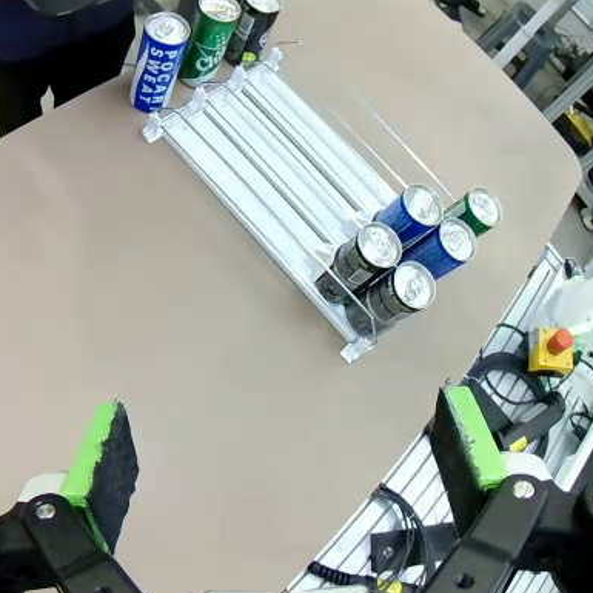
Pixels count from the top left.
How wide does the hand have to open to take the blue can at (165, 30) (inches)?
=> Somewhere near 1.9 inches.
